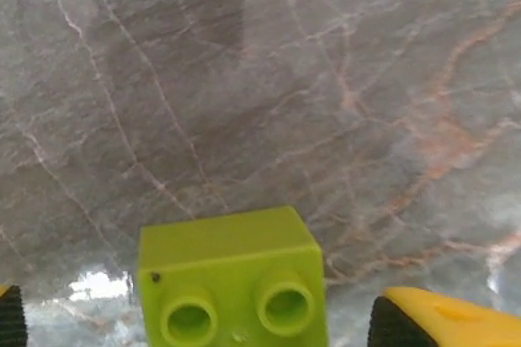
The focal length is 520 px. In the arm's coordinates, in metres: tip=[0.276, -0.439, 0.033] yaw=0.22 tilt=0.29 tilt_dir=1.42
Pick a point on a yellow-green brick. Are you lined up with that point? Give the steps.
Yellow-green brick: pixel (230, 323)
Where the gripper would land: (196, 311)
Gap right in the picture ≈ 0.005 m
Gap up in the picture ≈ 0.000 m
Picture right, in the arm's axes = (cos(yaw), sin(yaw)) = (cos(0.22), sin(0.22)) = (0.976, 0.218)
Picture up, in the arm's axes = (-sin(yaw), cos(yaw)) = (-0.218, 0.976)
Move = gap right × picture right + gap up × picture up = 0.005 × (0.976, 0.218) + 0.000 × (-0.218, 0.976) = (0.005, 0.001) m
Target = tip + move = (0.276, -0.439) + (0.005, 0.001) = (0.281, -0.438) m
Length of the move = √(0.005² + 0.001²) = 0.005 m
Lined up (within 0.02 m)? 0.005 < 0.02, so yes
